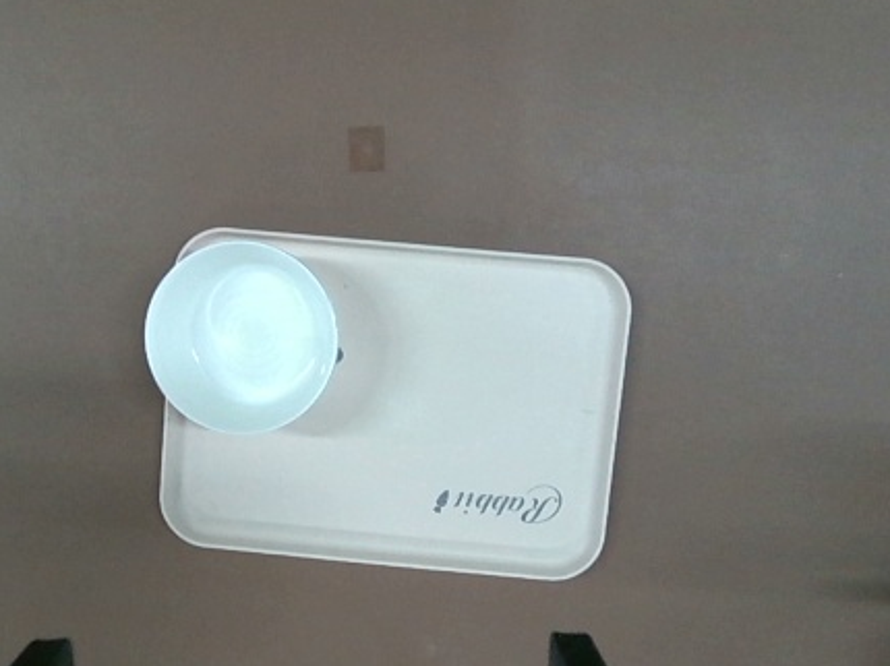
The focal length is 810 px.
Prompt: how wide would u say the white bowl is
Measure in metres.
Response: about 0.117 meters

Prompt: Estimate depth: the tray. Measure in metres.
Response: about 0.550 meters

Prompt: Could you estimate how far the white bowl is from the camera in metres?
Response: about 0.532 meters

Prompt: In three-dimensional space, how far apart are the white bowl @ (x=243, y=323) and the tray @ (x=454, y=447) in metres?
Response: about 0.166 meters

